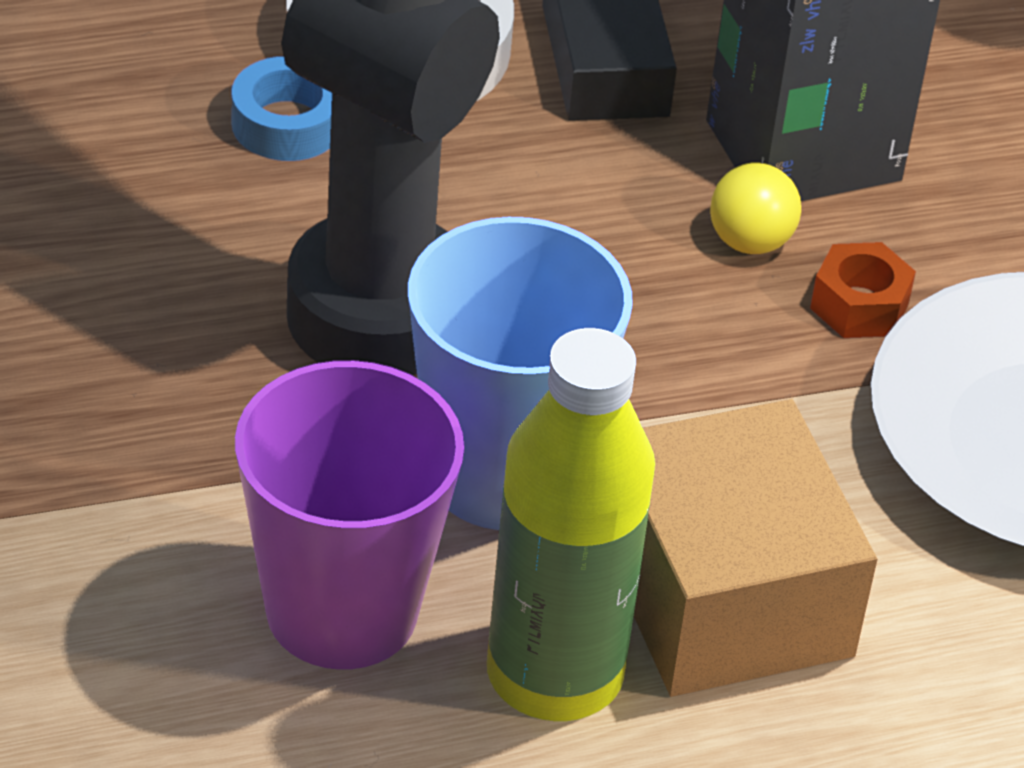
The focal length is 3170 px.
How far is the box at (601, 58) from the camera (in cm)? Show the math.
Physical span ≈ 5.6 cm
Edges: (555, 60), (673, 56)
Span in pixels = √((673 − 555)² + (60 − 56)²) = 118 px
Distance from the camera = focal length × physical span ÷ span in pixels = 3170 × 5.6 ÷ 118 = 150.4 cm
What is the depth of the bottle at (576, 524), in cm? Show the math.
Physical span ≈ 5.3 cm
Edges: (500, 516), (645, 532)
Span in pixels = √((645 − 500)² + (532 − 516)²) = 146 px
Distance from the camera = focal length × physical span ÷ span in pixels = 3170 × 5.3 ÷ 146 = 115.1 cm
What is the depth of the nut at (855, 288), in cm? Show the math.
Physical span ≈ 4.1 cm
Edges: (815, 280), (909, 299)
Span in pixels = √((909 − 815)² + (299 − 280)²) = 96 px
Distance from the camera = focal length × physical span ÷ span in pixels = 3170 × 4.1 ÷ 96 = 135.4 cm
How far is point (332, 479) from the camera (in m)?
1.240
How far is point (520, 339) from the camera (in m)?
1.294
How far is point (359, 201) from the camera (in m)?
1.285
